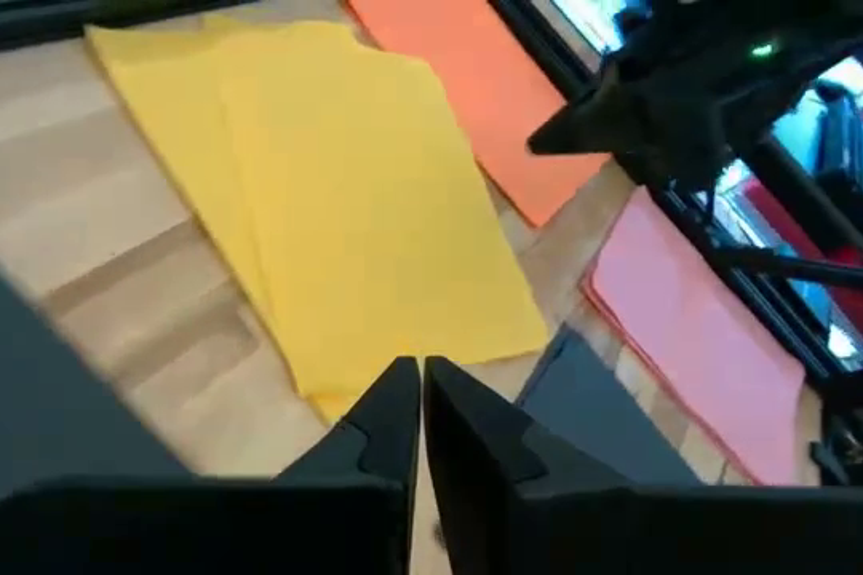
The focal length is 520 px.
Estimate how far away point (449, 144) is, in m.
0.50
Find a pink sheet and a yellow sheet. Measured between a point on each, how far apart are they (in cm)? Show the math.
Pink sheet: pixel (727, 372), depth ≈ 56.4 cm
Yellow sheet: pixel (298, 125), depth ≈ 40.9 cm
Offset across the image ≈ 50.0 cm
Depth offset = 56.4 - 40.9 = 15.5 cm
Straight-line distance = √(offset across the image² + depth offset²) = √(50.0² + 15.5²) = 52.3 cm
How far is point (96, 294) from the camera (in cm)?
28.0
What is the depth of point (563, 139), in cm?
35.6
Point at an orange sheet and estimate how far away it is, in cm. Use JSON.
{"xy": [451, 32], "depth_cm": 58.6}
